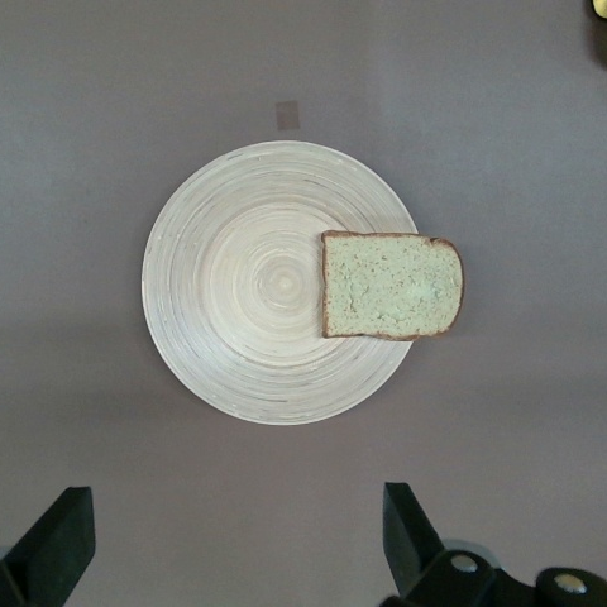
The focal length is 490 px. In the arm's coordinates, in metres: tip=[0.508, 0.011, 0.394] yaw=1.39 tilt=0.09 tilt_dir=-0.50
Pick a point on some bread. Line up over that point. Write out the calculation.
Bread: pixel (392, 285)
Spot straight below the gripper: (272, 304)
Offset right in the image ~ 0.125 m
Offset up in the image ~ 0.026 m
Image right, in the arm's axes = (cos(yaw), sin(yaw)) = (cos(1.39), sin(1.39)) = (0.180, 0.984)
Image up, in the arm's axes = (-sin(yaw), cos(yaw)) = (-0.984, 0.180)
Move = offset right * image right + offset up * image up = 0.125 * (0.180, 0.984) + 0.026 * (-0.984, 0.180) = (-0.003, 0.128) m
Goal = tip + move = (0.508, 0.011) + (-0.003, 0.128) = (0.505, 0.139) m
Length of the move = sqrt((-0.003)**2 + 0.128**2) = 0.128 m
Already lined up (within 0.02 m)? 0.128 >= 0.02, so no
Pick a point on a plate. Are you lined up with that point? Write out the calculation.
Plate: pixel (233, 278)
Spot straight below the gripper: (272, 304)
Offset right in the image ~ -0.043 m
Offset up in the image ~ 0.031 m
Image right, in the arm's axes = (cos(yaw), sin(yaw)) = (cos(1.39), sin(1.39)) = (0.180, 0.984)
Image up, in the arm's axes = (-sin(yaw), cos(yaw)) = (-0.984, 0.180)
Move = offset right * image right + offset up * image up = -0.043 * (0.180, 0.984) + 0.031 * (-0.984, 0.180) = (-0.038, -0.037) m
Goal = tip + move = (0.508, 0.011) + (-0.038, -0.037) = (0.470, -0.026) m
Length of the move = sqrt((-0.038)**2 + (-0.037)**2) = 0.053 m
Lined up (within 0.02 m)? 0.053 >= 0.02, so no
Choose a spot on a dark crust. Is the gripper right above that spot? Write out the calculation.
Dark crust: pixel (331, 233)
Spot straight below the gripper: (272, 304)
Offset right in the image ~ 0.065 m
Offset up in the image ~ 0.079 m
Image right, in the arm's axes = (cos(yaw), sin(yaw)) = (cos(1.39), sin(1.39)) = (0.180, 0.984)
Image up, in the arm's axes = (-sin(yaw), cos(yaw)) = (-0.984, 0.180)
Move = offset right * image right + offset up * image up = 0.065 * (0.180, 0.984) + 0.079 * (-0.984, 0.180) = (-0.066, 0.078) m
Goal = tip + move = (0.508, 0.011) + (-0.066, 0.078) = (0.442, 0.089) m
Length of the move = sqrt((-0.066)**2 + 0.078**2) = 0.102 m
Lined up (within 0.02 m)? 0.102 >= 0.02, so no
